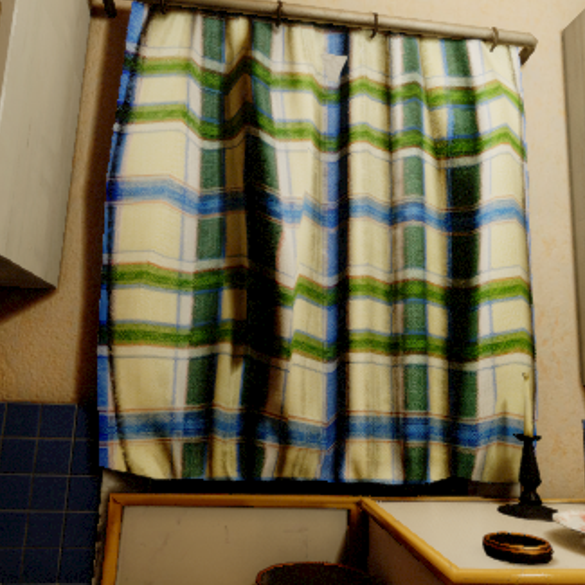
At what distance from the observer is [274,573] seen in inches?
53.1

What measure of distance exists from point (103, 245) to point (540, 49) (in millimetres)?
1464

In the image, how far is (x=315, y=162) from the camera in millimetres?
1591

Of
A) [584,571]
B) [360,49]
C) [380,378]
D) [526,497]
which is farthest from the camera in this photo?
[360,49]

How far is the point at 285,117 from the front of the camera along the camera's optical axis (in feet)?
5.09

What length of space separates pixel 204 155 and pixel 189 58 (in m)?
0.27

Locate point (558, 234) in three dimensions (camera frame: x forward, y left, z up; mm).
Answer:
(1698, -797, 175)

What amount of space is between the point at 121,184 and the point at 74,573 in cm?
94

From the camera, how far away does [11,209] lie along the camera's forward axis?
3.73ft

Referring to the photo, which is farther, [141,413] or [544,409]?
[544,409]

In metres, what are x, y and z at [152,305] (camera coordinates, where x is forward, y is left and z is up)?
(1.45, 0.35, -0.03)

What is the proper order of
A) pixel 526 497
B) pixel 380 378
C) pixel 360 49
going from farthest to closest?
pixel 360 49
pixel 380 378
pixel 526 497

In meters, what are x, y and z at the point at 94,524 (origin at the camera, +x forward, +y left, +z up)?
(1.40, 0.47, -0.55)

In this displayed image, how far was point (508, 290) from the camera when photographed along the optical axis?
1525 mm

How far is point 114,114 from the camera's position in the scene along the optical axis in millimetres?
1590

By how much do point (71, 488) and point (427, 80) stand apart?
1452 millimetres

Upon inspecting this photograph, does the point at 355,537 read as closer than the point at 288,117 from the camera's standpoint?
Yes

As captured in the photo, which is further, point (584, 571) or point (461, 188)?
point (461, 188)

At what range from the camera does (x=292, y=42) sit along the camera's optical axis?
160 centimetres

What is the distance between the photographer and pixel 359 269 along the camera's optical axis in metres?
1.52

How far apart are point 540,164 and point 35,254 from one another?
4.70 ft

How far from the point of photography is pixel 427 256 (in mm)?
1563

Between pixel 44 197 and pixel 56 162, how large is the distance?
121 millimetres
